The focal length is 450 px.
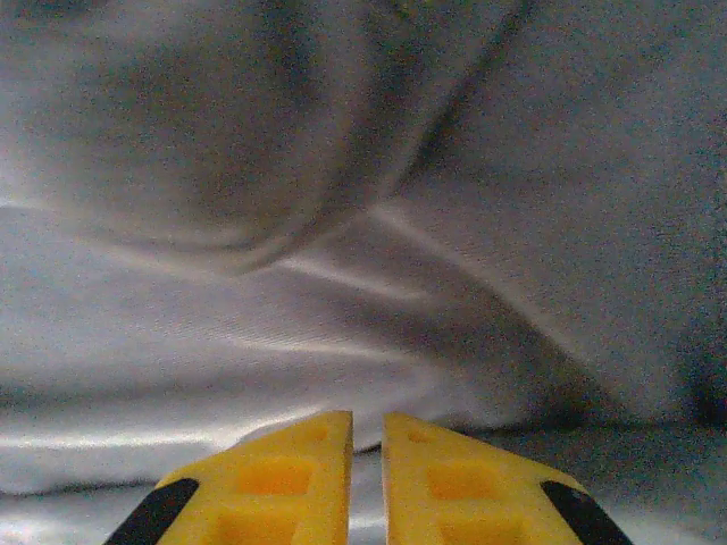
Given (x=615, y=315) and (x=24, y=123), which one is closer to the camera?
(x=615, y=315)

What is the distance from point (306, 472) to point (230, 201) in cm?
5.7

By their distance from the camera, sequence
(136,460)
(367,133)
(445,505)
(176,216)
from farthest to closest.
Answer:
(136,460) → (176,216) → (367,133) → (445,505)

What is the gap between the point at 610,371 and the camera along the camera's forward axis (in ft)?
0.29

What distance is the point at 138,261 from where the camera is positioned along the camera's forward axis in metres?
0.11

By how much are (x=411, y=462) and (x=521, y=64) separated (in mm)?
64

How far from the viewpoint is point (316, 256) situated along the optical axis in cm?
9.6

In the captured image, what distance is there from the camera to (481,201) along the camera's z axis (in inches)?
3.16

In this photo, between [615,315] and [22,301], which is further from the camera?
[22,301]

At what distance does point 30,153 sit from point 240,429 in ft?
0.30

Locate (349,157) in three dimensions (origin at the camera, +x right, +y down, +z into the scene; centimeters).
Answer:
(-0.2, -2.2, 8.4)

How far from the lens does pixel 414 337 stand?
3.87 inches

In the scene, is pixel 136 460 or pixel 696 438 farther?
pixel 136 460

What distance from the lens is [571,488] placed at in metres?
0.06

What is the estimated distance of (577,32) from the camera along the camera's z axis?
6.4cm

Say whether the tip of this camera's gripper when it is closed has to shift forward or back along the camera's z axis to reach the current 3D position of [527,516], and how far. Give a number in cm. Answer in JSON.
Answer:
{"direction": "back", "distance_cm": 3.7}

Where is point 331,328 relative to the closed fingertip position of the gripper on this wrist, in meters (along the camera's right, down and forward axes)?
(-0.008, -0.020, 0.011)

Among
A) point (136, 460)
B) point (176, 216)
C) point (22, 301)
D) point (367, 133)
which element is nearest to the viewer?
point (367, 133)

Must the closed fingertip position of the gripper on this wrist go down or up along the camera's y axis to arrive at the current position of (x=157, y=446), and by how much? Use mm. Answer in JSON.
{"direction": "down", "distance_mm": 27}

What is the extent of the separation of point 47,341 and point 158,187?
0.09m

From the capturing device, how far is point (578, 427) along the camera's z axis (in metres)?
0.10

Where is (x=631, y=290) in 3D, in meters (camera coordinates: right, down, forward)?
(0.048, 0.003, 0.079)

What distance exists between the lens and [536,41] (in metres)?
0.07

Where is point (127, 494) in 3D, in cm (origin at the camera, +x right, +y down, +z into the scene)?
(-9.1, 8.6, 17.1)

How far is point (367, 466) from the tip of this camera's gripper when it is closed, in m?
0.03

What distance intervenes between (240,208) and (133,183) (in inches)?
1.11

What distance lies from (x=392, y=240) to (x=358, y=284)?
0.044 ft
